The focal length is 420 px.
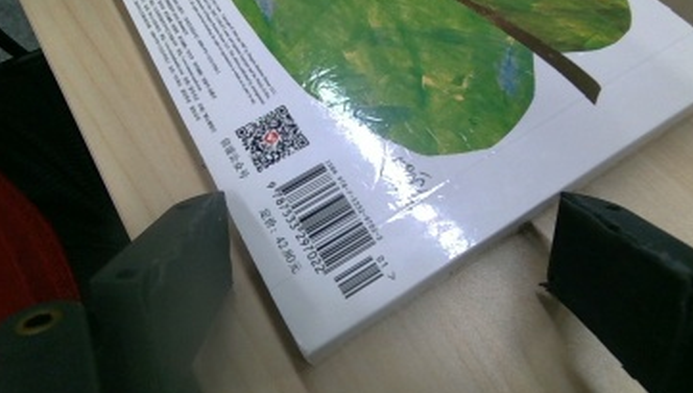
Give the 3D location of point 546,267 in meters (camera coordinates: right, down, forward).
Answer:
(0.052, 0.018, 0.107)

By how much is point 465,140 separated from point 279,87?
0.055 meters

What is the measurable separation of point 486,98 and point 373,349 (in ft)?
0.240

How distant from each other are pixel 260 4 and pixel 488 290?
0.365 ft

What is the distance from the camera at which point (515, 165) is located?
4.12 inches

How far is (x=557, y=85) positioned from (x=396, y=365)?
8.6cm

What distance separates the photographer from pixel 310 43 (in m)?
0.126

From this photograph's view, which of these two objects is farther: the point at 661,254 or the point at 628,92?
the point at 628,92

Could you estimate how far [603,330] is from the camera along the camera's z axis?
77mm

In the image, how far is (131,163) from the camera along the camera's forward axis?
12.8 cm

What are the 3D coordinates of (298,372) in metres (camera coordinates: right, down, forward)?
(-0.012, 0.044, 0.104)

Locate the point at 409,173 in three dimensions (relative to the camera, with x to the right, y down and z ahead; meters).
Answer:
(0.016, -0.006, 0.108)

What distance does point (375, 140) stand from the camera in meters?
0.112

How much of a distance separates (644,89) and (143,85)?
152 mm

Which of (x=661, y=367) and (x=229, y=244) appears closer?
(x=661, y=367)

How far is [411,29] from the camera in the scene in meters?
0.124

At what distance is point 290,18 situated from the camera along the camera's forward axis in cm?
13.1

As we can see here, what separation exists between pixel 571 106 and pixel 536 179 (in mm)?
27

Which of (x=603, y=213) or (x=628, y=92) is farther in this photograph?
(x=628, y=92)

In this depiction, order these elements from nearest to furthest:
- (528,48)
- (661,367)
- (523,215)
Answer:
(661,367) < (523,215) < (528,48)

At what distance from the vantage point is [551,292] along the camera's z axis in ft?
0.340

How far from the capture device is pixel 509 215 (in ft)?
0.310

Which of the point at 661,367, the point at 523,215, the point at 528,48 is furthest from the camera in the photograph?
the point at 528,48
